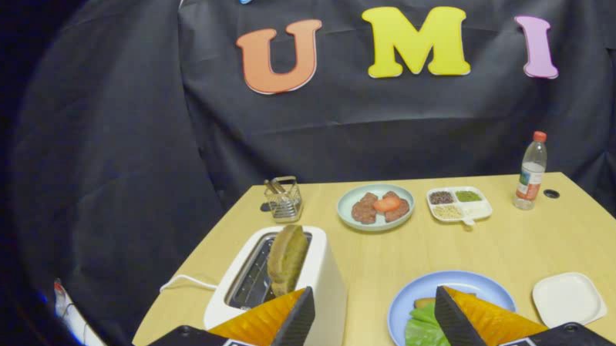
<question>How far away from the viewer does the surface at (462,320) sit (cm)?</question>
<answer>Estimated at 7.8 centimetres.</answer>
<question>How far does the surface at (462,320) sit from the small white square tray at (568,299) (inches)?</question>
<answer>I'd say 16.2 inches.</answer>
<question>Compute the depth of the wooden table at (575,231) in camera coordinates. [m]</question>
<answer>0.307 metres or so.</answer>
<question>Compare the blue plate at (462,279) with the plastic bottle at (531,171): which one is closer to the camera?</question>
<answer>The blue plate is nearer.</answer>
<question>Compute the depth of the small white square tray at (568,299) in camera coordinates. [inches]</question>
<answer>About 7.2 inches from the camera.</answer>
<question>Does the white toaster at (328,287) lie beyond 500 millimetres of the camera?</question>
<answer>No</answer>
